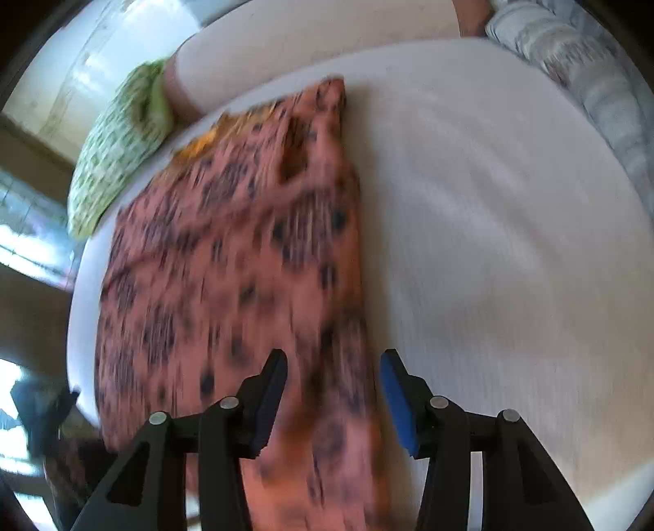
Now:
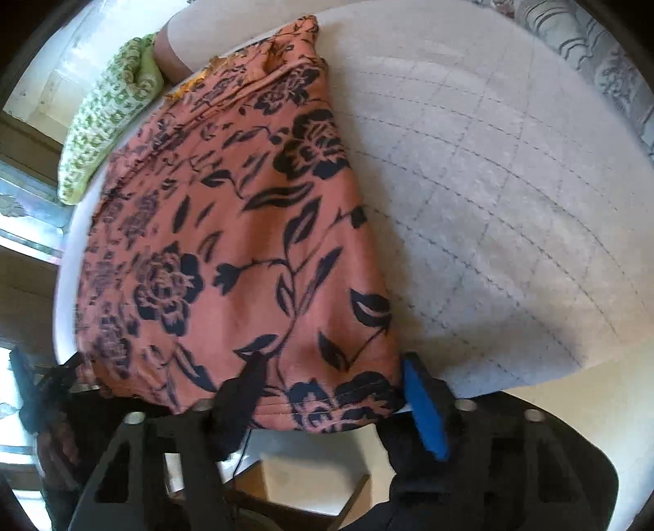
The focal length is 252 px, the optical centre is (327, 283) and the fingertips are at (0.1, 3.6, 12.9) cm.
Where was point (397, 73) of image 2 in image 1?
[445, 224]
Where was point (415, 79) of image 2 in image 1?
[466, 243]
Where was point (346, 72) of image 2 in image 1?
[382, 199]
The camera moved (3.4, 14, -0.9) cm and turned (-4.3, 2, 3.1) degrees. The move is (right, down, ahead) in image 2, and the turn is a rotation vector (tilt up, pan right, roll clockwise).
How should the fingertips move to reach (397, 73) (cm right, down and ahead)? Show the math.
Match in image 1: (445, 224)
Lens distortion: too large to triangulate
Estimated depth ≈ 15.6 cm
Right of the camera ≈ 6.1 cm
Down from the camera ≈ -18.3 cm
From the fingertips = (right, down, depth) - fingertips = (6.1, -18.3, 15.6) - (0.1, 3.6, 12.9) = (6.0, -21.9, 2.7) cm
Between the fingers? no
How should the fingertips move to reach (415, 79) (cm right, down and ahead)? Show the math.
Match in image 1: (466, 243)
Lens distortion: too large to triangulate
Estimated depth ≈ 14.9 cm
Right of the camera ≈ 7.3 cm
Down from the camera ≈ -17.0 cm
From the fingertips = (right, down, depth) - fingertips = (7.3, -17.0, 14.9) - (0.1, 3.6, 12.9) = (7.2, -20.6, 2.0) cm
Between the fingers? no
